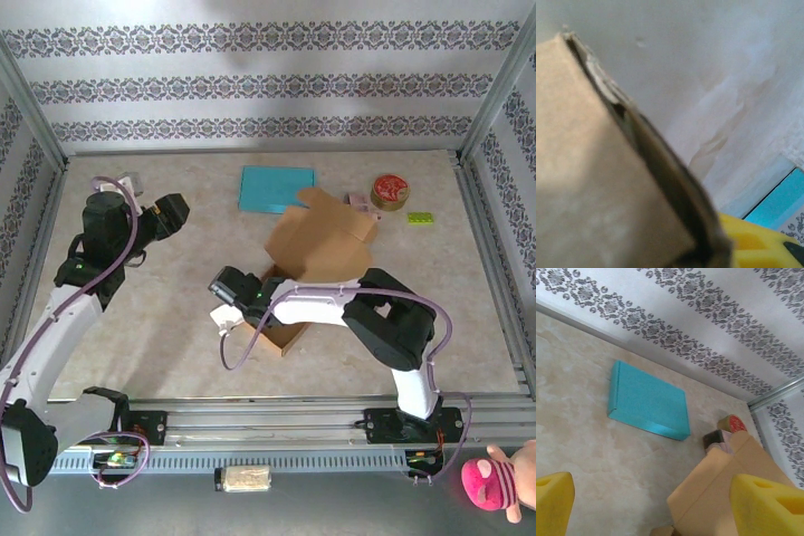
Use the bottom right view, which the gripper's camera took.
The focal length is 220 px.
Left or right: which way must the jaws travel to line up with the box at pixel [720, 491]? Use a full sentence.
To line up with the box at pixel [720, 491], the gripper must shift right.

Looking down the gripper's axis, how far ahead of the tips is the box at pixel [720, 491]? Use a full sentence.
The along-axis distance from the fingertips to the box at pixel [720, 491] works out to 17.2 centimetres.

